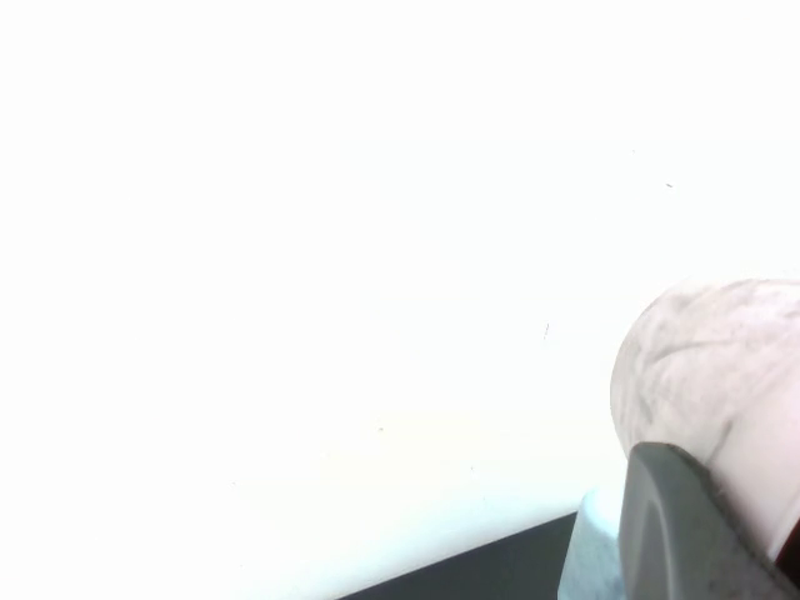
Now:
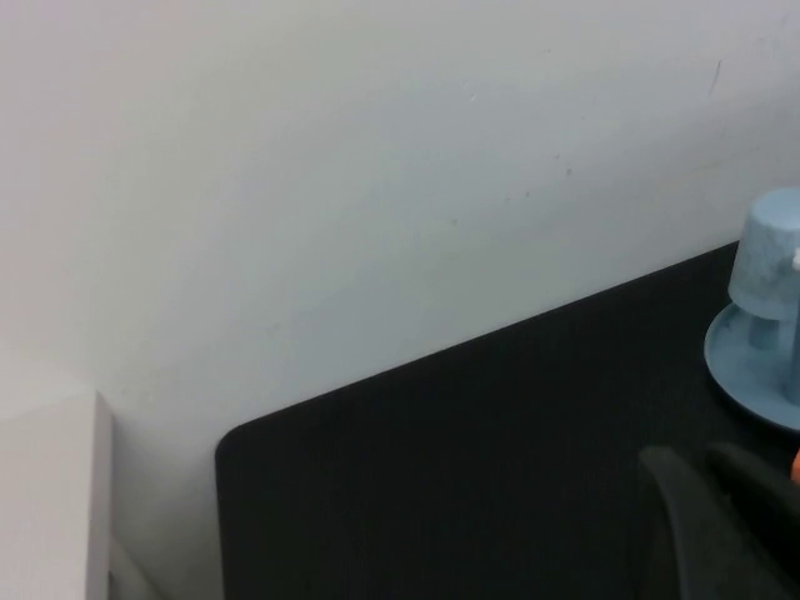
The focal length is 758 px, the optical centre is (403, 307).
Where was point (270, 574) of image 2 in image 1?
out of view
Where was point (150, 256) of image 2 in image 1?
out of view
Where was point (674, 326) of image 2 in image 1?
out of view
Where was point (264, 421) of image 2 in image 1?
out of view
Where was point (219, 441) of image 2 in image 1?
out of view
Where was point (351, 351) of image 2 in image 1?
out of view
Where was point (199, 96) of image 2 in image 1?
out of view
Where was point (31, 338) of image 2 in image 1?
out of view
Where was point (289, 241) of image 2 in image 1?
out of view
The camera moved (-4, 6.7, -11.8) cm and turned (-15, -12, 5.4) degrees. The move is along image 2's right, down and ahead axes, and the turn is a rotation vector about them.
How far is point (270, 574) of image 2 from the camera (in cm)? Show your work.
In image 1: out of view, so can't triangulate
Depth by eye ≈ 58.3 cm
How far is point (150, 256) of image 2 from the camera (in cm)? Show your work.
In image 1: out of view, so can't triangulate
Depth by eye ≈ 60.5 cm
